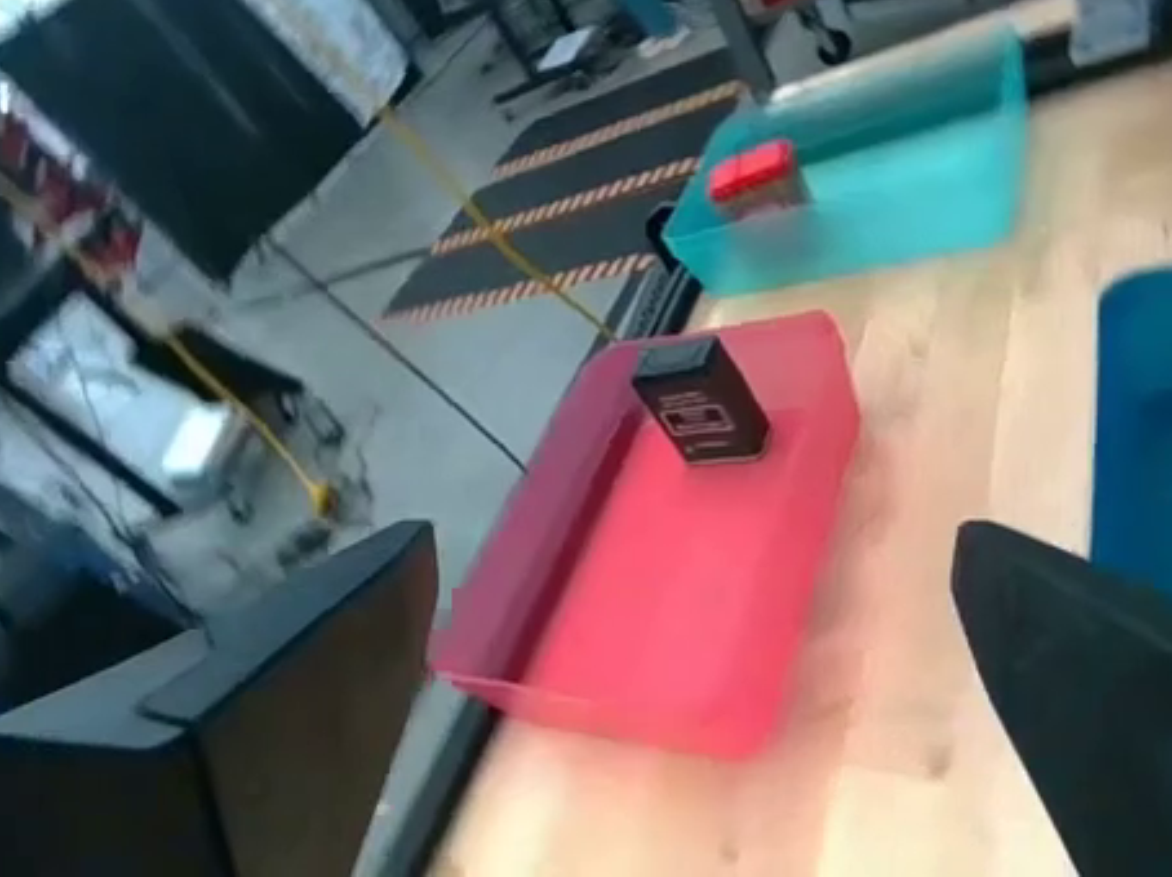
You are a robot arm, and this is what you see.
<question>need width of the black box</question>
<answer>6.1 cm</answer>
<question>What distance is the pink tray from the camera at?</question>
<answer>49.0 cm</answer>
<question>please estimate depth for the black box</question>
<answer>50.4 cm</answer>
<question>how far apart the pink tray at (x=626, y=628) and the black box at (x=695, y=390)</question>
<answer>14.6 cm</answer>
